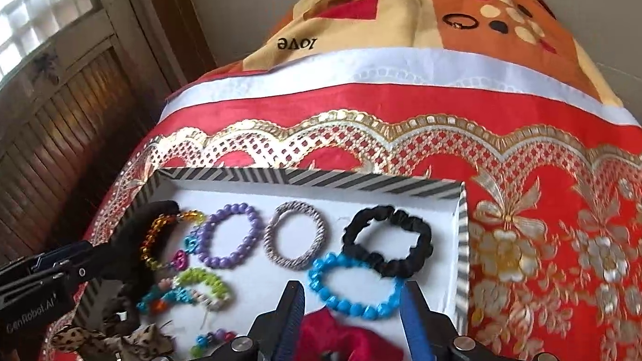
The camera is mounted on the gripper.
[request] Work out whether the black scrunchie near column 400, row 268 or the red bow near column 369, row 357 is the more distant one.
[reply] the black scrunchie
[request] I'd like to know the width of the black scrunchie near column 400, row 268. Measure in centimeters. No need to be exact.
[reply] 6 centimeters
